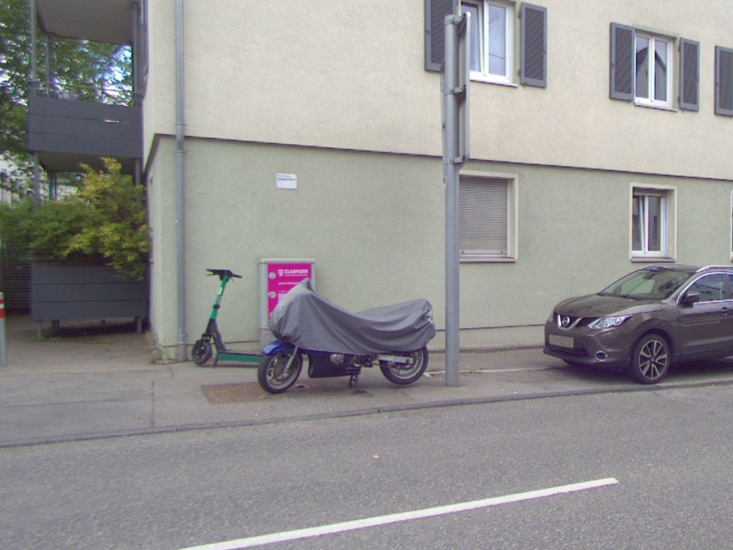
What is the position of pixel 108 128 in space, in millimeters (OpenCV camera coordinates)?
(-4827, -2702, 13653)

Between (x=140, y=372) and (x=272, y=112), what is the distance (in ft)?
12.8

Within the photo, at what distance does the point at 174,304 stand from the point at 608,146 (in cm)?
808

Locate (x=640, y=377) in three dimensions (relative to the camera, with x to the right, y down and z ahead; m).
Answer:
(3.73, 1.35, 8.52)

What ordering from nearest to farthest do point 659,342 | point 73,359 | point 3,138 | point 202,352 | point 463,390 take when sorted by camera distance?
point 463,390, point 659,342, point 202,352, point 73,359, point 3,138

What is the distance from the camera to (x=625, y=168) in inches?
481

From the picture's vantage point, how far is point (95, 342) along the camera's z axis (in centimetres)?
1250

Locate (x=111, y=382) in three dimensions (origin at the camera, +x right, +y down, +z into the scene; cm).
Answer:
(-293, 121, 838)

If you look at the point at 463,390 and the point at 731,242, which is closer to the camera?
the point at 463,390

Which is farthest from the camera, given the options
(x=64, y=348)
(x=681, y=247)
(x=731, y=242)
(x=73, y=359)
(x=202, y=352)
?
(x=731, y=242)

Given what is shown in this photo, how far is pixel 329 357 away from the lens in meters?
7.77

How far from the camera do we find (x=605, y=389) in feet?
26.7

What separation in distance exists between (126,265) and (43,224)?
151 centimetres

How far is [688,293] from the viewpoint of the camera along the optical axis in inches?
345

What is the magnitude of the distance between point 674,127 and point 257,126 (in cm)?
831

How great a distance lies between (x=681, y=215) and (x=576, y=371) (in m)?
5.57

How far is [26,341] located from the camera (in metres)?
12.9

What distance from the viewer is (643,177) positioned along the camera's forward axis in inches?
488

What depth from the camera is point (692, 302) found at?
8845 millimetres

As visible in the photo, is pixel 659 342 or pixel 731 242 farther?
pixel 731 242

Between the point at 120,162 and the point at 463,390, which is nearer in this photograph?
the point at 463,390

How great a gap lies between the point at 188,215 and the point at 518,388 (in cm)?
513

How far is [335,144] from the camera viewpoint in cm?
1031
